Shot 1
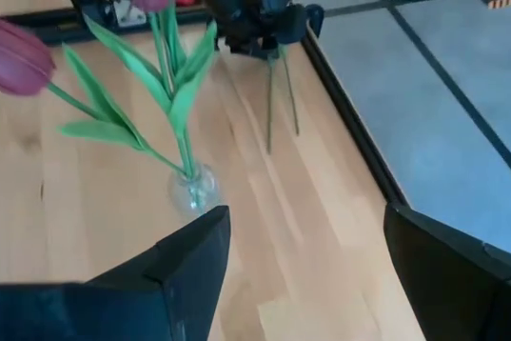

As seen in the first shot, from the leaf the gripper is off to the right.
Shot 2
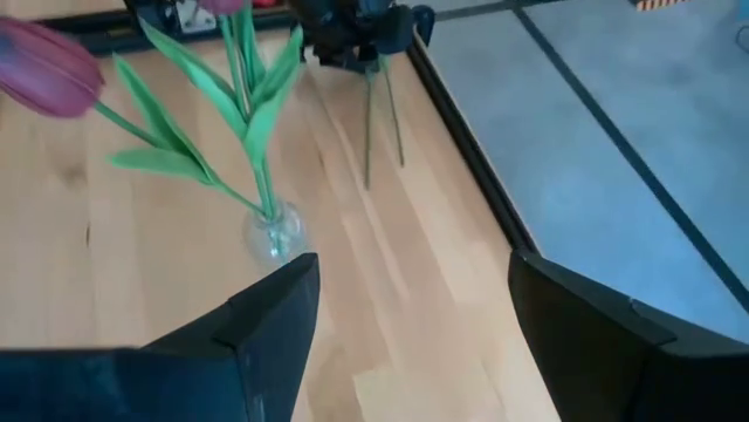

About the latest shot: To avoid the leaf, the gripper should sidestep right.
